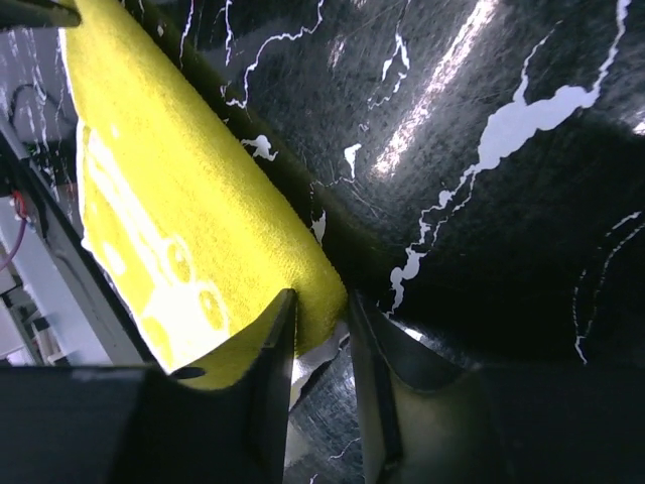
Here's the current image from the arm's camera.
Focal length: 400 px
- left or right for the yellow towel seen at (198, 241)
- left
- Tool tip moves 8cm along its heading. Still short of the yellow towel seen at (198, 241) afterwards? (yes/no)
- no
